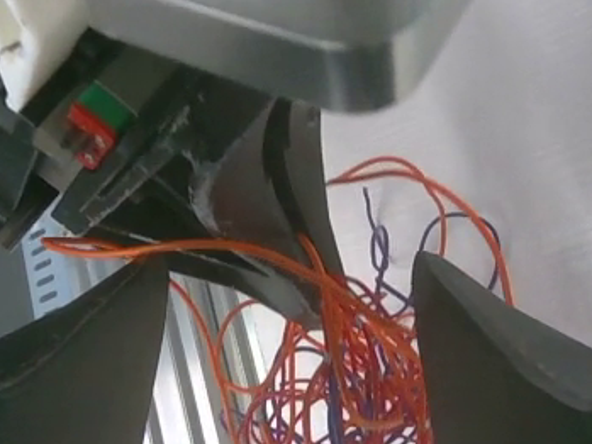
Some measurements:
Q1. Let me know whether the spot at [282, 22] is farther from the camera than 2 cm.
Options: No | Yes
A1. Yes

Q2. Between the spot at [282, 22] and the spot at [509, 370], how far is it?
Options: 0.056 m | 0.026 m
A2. 0.056 m

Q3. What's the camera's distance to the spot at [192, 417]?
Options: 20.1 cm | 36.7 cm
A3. 36.7 cm

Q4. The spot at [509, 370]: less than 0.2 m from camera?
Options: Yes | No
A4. Yes

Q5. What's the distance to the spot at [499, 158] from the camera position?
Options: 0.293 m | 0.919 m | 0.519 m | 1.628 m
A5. 0.293 m

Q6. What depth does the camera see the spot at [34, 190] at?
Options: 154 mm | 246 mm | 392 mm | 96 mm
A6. 154 mm

